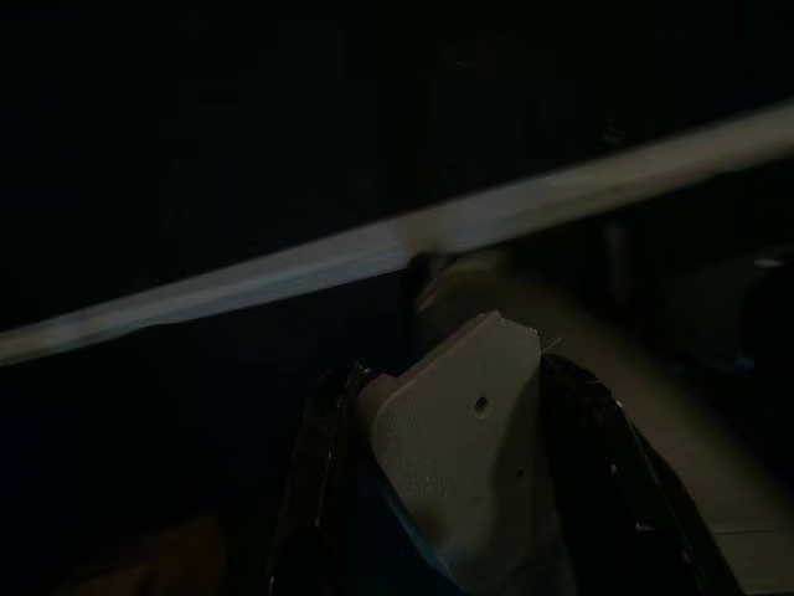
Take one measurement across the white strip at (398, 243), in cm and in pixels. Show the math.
True size ≈ 5.6 cm
Edge pixels: (392, 219), (405, 264)
Apparent size = √((405 − 392)² + (264 − 219)²) = 47 px
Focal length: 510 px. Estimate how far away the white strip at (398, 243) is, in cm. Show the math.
Depth = focal length × true size ÷ apparent size = 510 × 5.6 ÷ 47 = 60.8 cm
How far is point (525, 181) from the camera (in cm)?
61.1
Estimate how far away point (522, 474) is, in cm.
10.4
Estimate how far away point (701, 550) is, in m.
0.066
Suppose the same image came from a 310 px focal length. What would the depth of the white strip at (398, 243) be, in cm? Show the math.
Depth = focal length × true size ÷ apparent size = 310 × 5.6 ÷ 47 = 36.9 cm
